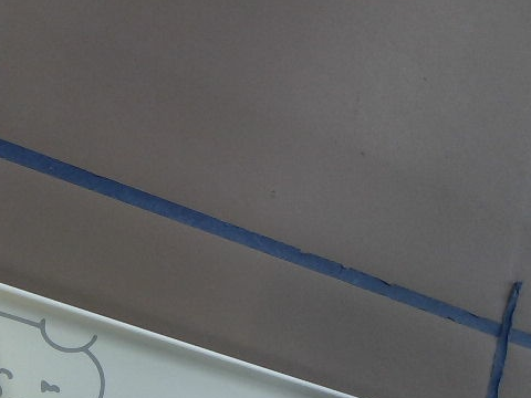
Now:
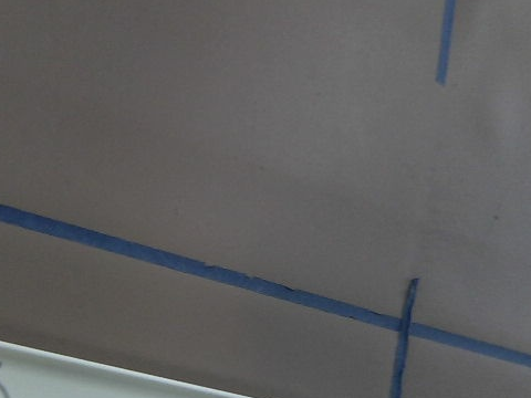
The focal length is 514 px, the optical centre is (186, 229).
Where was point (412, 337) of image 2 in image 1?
[511, 344]
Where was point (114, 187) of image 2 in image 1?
[213, 165]
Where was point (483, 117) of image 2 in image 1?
out of view
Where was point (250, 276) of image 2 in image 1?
[347, 267]
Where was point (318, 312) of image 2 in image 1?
[414, 309]
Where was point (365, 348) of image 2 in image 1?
[462, 352]
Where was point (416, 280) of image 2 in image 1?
[519, 284]
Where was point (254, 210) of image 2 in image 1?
[354, 198]
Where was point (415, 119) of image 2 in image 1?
[525, 113]
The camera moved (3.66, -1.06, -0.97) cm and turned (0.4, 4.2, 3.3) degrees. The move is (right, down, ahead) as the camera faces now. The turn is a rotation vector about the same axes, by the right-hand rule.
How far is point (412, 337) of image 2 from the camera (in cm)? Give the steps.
Match in image 1: (511, 344)
Lens distortion: small
With the camera's turn undone = (511, 344) rotated by (-0.4, -4.2, -3.3) degrees = (467, 326)
Disparity in x = 467 - 412 = 55 px
Pixels from centre = 467 - 186 = 281 px
Depth = (focal length * move right - pixels from centre * move ahead) / disparity = (514 * 3.66 - 281 * (-0.97)) / 55 = (1881.24 - (-272.57)) / 55 = 2153.81 / 55 = 39.2 cm
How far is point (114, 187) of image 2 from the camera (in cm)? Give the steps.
Match in image 1: (213, 165)
Lens distortion: small
With the camera's turn undone = (213, 165) rotated by (-0.4, -4.2, -3.3) degrees = (172, 168)
Disparity in x = 172 - 114 = 58 px
Pixels from centre = 172 - 186 = -14 px
Depth = (focal length * move right - pixels from centre * move ahead) / disparity = (514 * 3.66 - (-14) * (-0.97)) / 58 = (1881.24 - 13.58) / 58 = 1867.66 / 58 = 32.2 cm
